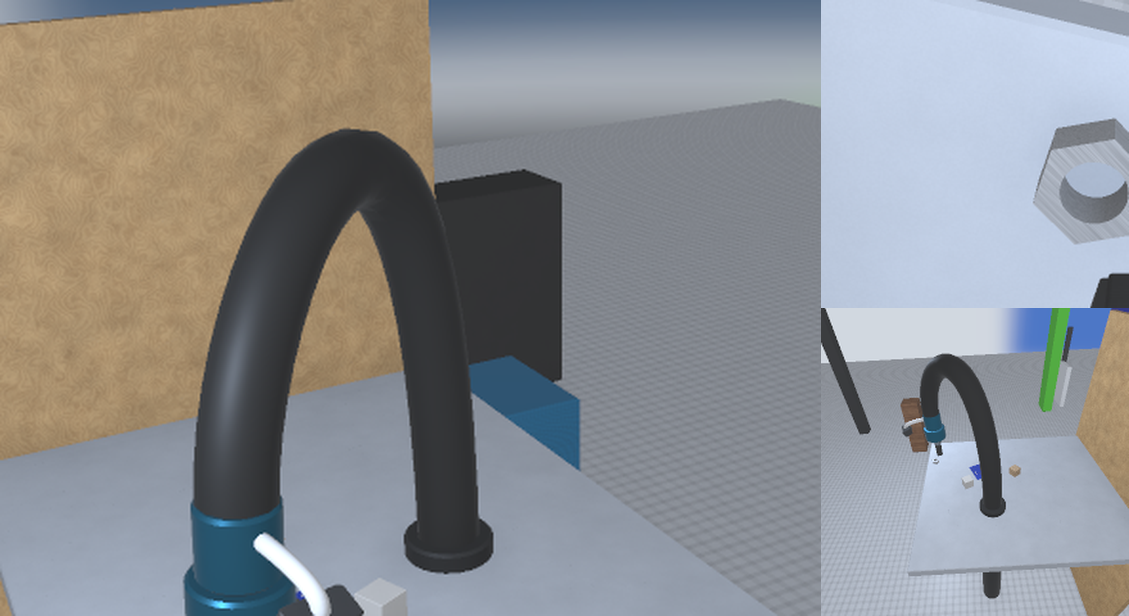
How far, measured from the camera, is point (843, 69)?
0.180 metres

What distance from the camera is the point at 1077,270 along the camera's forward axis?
0.629ft

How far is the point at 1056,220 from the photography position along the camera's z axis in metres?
0.171

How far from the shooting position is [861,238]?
199 millimetres

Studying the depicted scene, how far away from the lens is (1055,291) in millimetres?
196

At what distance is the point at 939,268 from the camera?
0.653 ft

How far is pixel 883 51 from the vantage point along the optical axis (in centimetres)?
17.6
